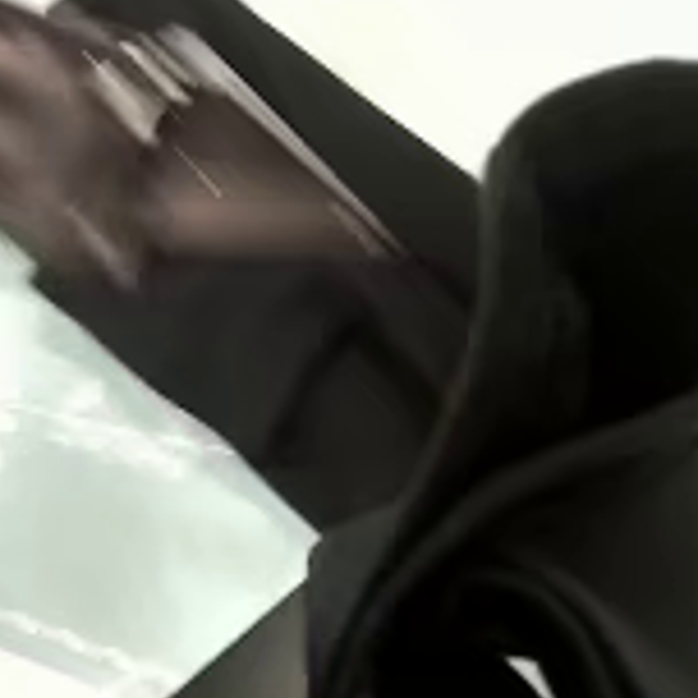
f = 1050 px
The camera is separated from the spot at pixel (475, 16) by 45.9 centimeters.
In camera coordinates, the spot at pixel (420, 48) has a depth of 47.1 centimeters.
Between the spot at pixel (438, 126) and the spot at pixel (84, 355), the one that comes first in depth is the spot at pixel (438, 126).
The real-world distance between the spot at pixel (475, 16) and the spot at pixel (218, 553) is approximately 27.5 centimeters.
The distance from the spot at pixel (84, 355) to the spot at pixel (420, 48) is 24.2 centimeters.
